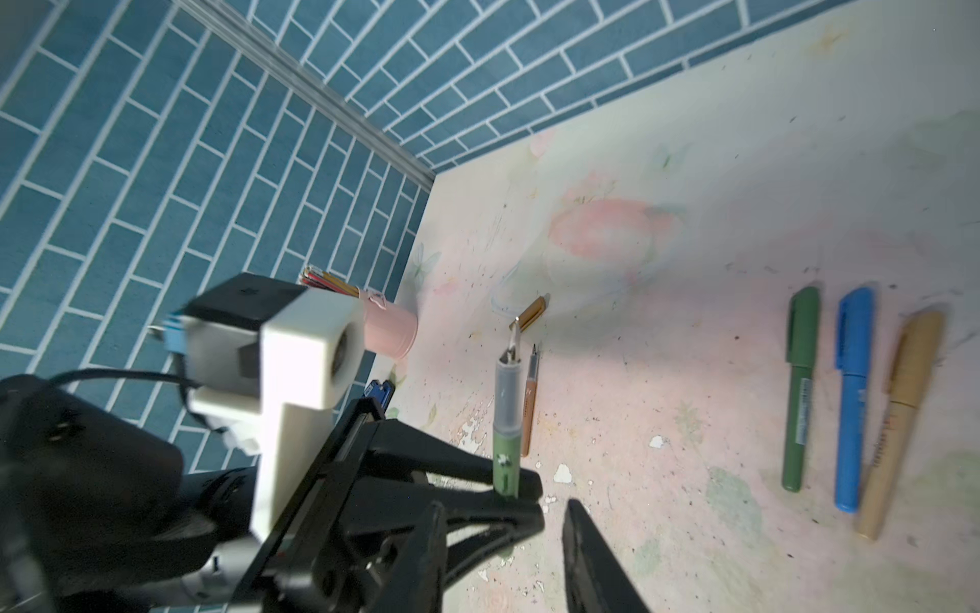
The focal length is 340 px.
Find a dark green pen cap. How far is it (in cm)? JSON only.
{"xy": [804, 305], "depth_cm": 25.5}
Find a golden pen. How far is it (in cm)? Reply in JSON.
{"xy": [900, 390], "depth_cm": 21.5}
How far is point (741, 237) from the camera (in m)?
0.308
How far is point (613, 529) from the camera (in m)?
0.304
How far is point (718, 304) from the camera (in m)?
0.304
